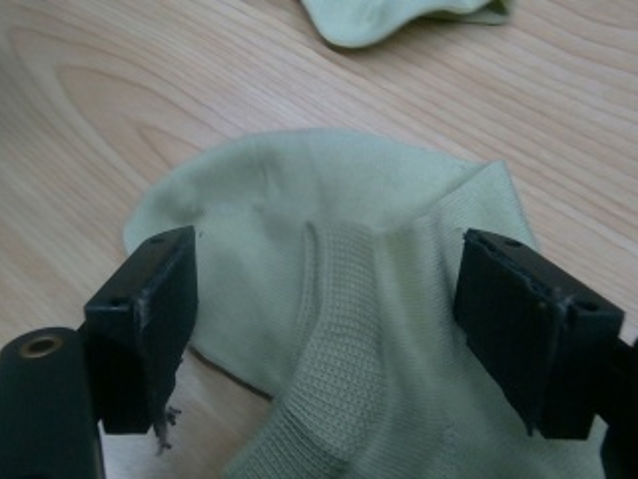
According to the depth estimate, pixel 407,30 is 5.9 in from the camera.
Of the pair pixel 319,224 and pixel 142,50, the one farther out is pixel 142,50.
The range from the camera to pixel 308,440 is 3.1 in.
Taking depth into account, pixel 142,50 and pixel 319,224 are 3.7 in apart.
